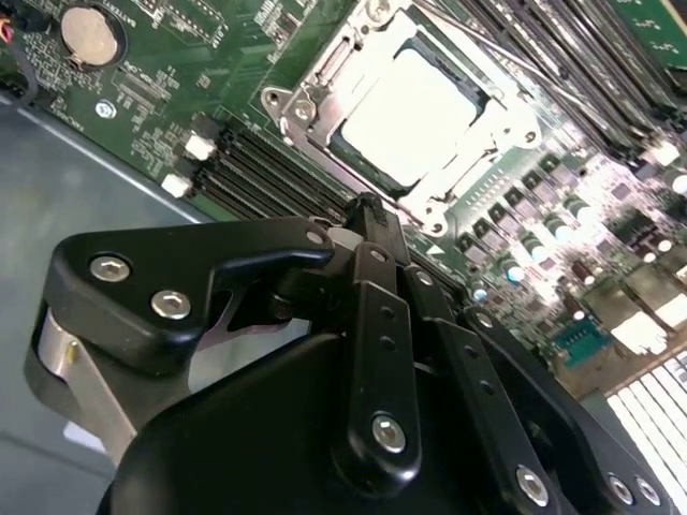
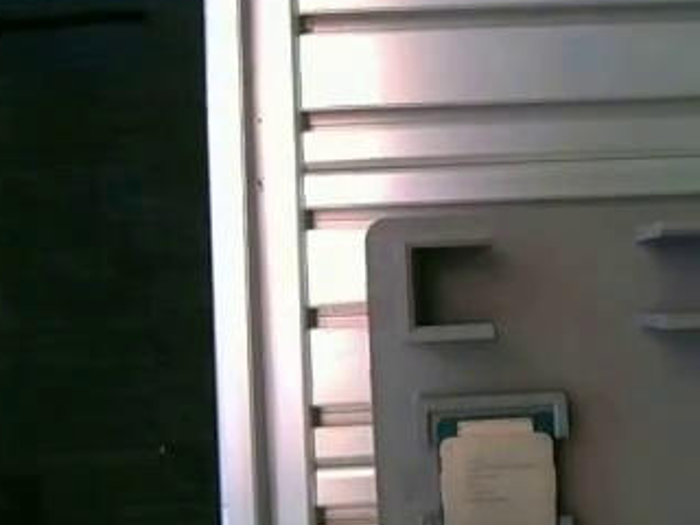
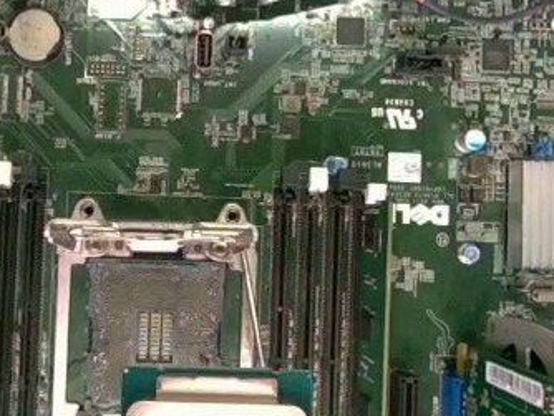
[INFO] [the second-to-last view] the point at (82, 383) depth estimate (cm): 122.1
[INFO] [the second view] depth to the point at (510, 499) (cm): 32.2
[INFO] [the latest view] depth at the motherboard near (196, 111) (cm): 25.5
